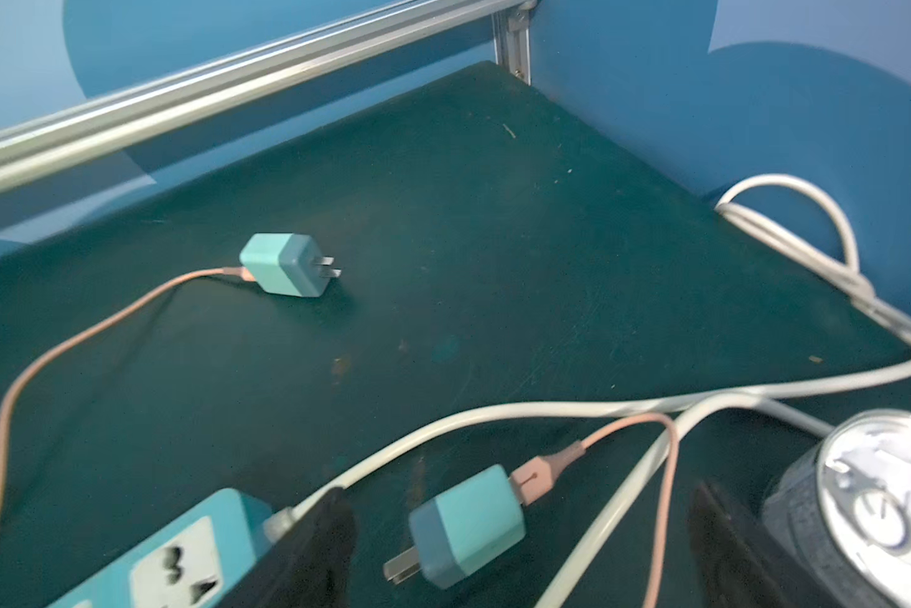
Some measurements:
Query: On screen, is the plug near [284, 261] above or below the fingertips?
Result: above
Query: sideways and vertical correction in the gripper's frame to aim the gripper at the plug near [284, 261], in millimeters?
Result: left 161 mm, then down 34 mm
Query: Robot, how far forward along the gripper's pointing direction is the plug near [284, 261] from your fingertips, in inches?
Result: 8.0 in
